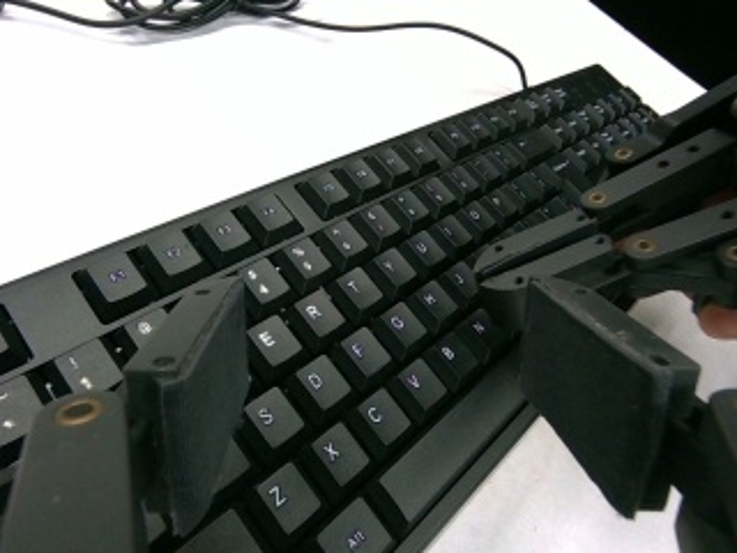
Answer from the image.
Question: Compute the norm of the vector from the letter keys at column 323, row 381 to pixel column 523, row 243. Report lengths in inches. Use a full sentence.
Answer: The straight-line distance between the letter keys at column 323, row 381 and pixel column 523, row 243 is 3.7 in.

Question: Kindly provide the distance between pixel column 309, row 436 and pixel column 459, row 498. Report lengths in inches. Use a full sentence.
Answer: The distance of pixel column 309, row 436 from pixel column 459, row 498 is about 2.0 in.

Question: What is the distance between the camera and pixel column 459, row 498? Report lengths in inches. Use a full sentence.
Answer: Measured from the camera, pixel column 459, row 498 is 6.0 in away.

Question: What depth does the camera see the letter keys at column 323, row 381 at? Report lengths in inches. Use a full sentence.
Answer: The camera sees the letter keys at column 323, row 381 at a depth of 5.9 in.

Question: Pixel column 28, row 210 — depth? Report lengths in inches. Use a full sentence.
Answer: The range from the camera to pixel column 28, row 210 is 6.4 in.

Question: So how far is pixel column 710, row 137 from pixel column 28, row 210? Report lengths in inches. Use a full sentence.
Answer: The distance from pixel column 710, row 137 to pixel column 28, row 210 is 9.1 in.

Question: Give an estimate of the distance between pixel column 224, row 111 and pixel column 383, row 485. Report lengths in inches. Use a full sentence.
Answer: The vector from pixel column 224, row 111 to pixel column 383, row 485 has a length of 6.9 in.

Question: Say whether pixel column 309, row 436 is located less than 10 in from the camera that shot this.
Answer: yep

